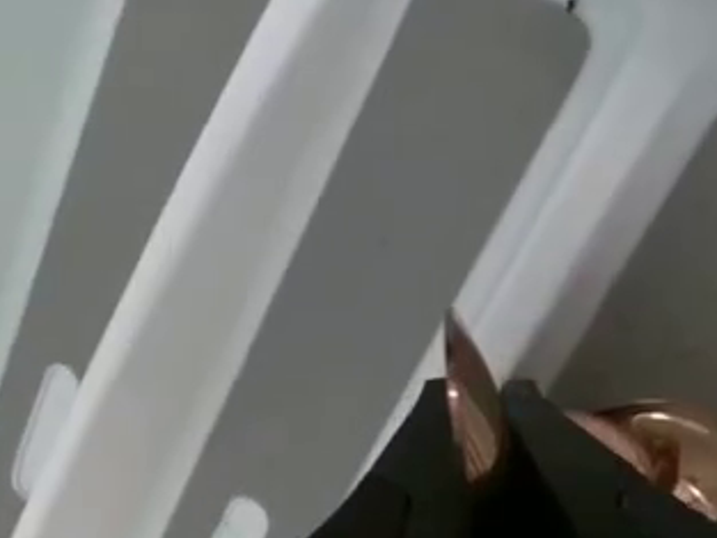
> Has the spot at (369, 60) got more than 8.5 centimetres of space between it and the camera?
Yes.
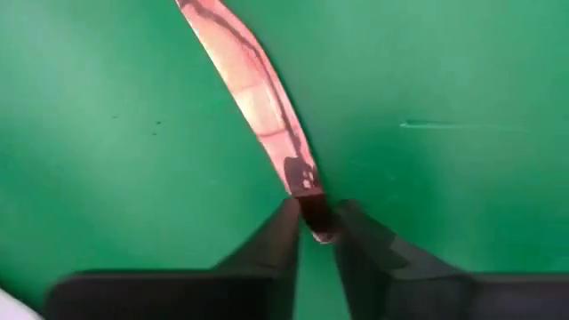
> Has the spot at (38, 72) got more than 30 centimetres of space between it and the camera?
No.
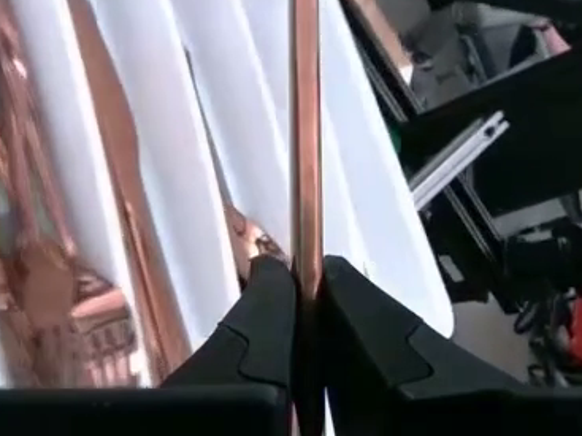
> Has the spot at (159, 78) got more than 57 centimetres of space between it and the camera?
No.
